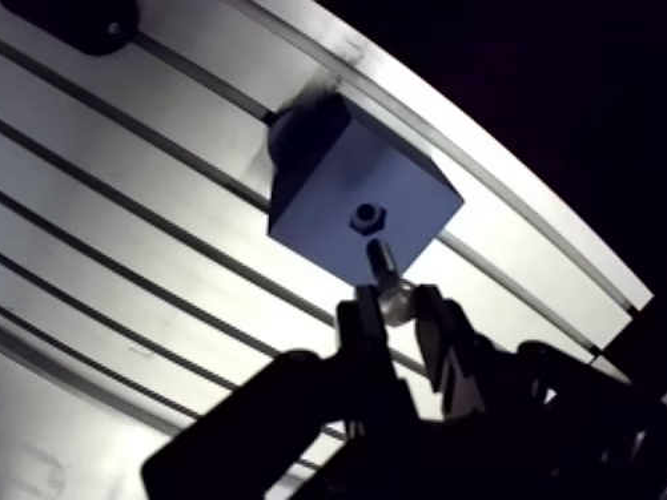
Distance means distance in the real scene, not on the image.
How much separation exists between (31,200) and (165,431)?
23.1 cm

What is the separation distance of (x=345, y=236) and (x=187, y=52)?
14.4cm

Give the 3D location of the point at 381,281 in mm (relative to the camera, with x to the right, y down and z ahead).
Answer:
(17, 11, 181)

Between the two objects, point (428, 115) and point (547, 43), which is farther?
point (547, 43)

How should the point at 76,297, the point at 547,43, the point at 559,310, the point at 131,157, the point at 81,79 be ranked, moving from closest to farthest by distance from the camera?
the point at 81,79 < the point at 131,157 < the point at 76,297 < the point at 559,310 < the point at 547,43

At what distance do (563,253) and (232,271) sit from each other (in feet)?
0.81

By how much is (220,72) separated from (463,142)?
158mm

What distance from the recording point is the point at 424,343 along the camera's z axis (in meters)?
0.17

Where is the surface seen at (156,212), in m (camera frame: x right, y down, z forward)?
(-0.117, -0.025, 0.324)

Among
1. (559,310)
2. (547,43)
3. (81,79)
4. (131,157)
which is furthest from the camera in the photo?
(547,43)

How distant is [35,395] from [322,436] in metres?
0.26

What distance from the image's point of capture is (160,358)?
1.257ft

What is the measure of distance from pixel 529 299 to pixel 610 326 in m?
0.09

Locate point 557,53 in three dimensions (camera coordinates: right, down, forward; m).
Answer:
(0.423, -0.367, 0.843)

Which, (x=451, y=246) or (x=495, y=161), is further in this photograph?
(x=451, y=246)

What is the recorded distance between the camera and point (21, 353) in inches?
14.46

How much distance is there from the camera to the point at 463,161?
13.01 inches

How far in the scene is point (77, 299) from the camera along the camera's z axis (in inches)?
14.17

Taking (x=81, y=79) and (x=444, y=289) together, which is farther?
(x=444, y=289)

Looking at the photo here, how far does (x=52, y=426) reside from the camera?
15.79 inches

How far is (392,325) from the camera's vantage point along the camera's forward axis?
0.18 m

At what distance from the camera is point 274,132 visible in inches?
11.62

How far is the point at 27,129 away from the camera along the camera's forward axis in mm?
288
